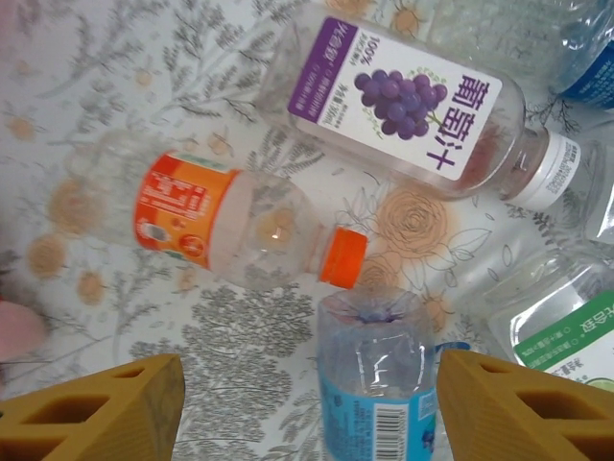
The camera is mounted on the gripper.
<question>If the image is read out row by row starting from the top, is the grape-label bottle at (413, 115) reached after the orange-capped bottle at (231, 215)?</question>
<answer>no</answer>
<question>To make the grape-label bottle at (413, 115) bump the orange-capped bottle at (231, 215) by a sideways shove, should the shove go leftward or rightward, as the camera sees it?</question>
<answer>leftward</answer>
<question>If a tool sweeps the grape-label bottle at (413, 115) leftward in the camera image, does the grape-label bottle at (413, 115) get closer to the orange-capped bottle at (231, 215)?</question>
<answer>yes</answer>
